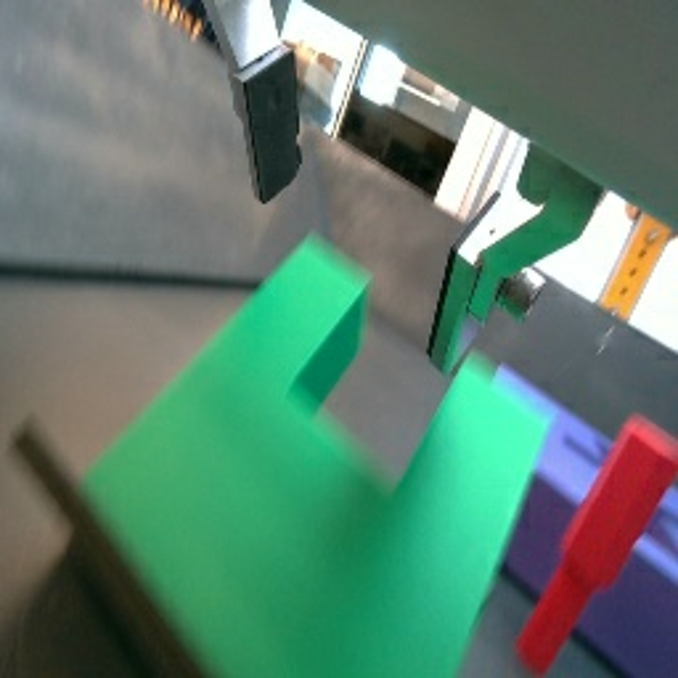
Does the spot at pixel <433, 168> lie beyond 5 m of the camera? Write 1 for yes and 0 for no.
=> 0
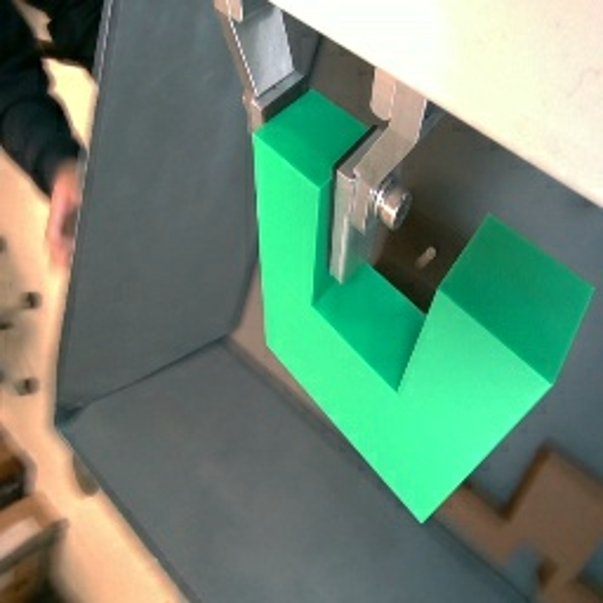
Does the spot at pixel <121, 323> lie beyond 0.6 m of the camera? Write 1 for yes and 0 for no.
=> 0
